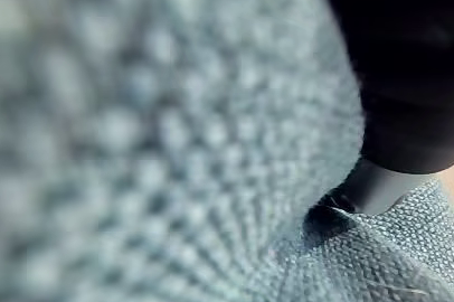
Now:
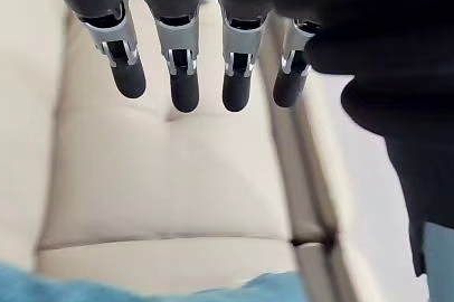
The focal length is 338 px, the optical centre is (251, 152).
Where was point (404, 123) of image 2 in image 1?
on the gripper
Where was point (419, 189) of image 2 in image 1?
on the gripper
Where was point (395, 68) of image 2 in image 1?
on the gripper
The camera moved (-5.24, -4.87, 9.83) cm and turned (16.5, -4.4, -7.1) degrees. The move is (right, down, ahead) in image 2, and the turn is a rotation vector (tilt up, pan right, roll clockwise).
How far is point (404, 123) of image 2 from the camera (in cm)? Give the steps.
Same point in image 1: it moves with the camera, so can't triangulate
Estimated depth ≈ 6.9 cm
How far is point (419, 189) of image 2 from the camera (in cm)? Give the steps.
Same point in image 1: it moves with the camera, so can't triangulate
Estimated depth ≈ 7.6 cm
